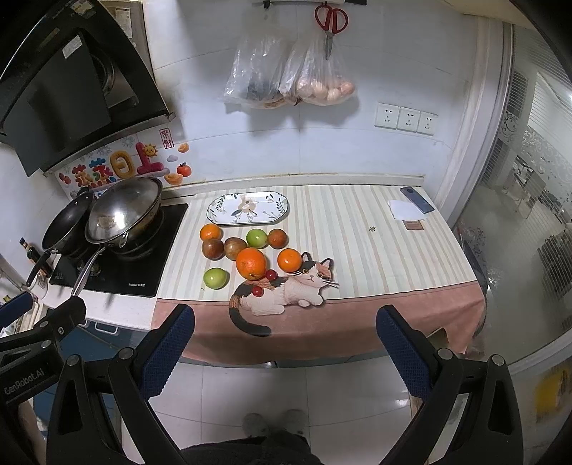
How much length does the oval patterned plate have? 27.7 centimeters.
Tell me the width of the orange at (x=251, y=260) in the real world. 7.6 centimeters.
Say which is nearer to the lens: the green apple at (x=215, y=278) or the phone. The green apple.
